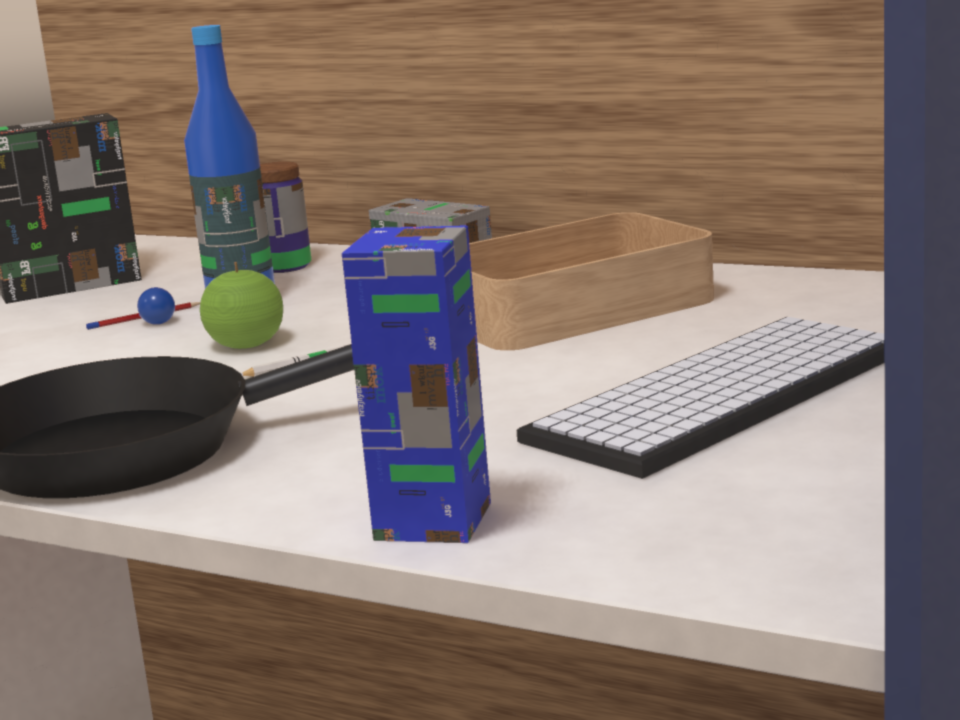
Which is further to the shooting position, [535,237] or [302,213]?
[302,213]

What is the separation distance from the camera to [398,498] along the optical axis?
1046mm

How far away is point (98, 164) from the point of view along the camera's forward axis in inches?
70.28

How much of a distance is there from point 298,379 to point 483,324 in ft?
0.81

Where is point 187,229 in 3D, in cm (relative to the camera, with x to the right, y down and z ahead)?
(-38.9, -17.3, 204.7)

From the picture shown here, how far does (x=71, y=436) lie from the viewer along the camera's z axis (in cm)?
130.8

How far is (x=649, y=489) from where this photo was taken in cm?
110.9

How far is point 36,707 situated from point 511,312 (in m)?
1.67

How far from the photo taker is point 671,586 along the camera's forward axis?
0.96 metres

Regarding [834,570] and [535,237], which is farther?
[535,237]

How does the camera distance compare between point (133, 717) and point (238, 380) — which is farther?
point (133, 717)

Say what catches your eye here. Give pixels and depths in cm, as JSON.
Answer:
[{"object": "keyboard", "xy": [706, 396], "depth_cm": 124.1}, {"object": "bin", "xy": [590, 284], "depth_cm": 147.6}]

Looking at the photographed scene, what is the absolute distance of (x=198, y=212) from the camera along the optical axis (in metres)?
1.64

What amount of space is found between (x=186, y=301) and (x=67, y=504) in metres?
0.58

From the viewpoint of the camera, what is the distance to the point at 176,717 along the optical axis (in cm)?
235.3

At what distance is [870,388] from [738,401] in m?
0.13

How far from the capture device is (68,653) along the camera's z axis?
2.92 m

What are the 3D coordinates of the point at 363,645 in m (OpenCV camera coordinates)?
(-0.161, 0.394, 2.124)
